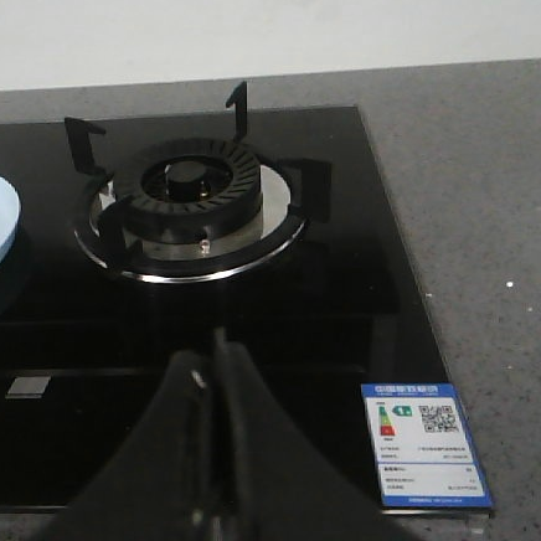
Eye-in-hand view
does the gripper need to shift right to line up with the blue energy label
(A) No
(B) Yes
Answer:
(B) Yes
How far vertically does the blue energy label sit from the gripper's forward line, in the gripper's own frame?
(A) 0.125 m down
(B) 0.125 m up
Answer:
(A) 0.125 m down
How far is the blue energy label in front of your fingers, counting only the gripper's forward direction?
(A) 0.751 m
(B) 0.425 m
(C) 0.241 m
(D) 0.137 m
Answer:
(D) 0.137 m
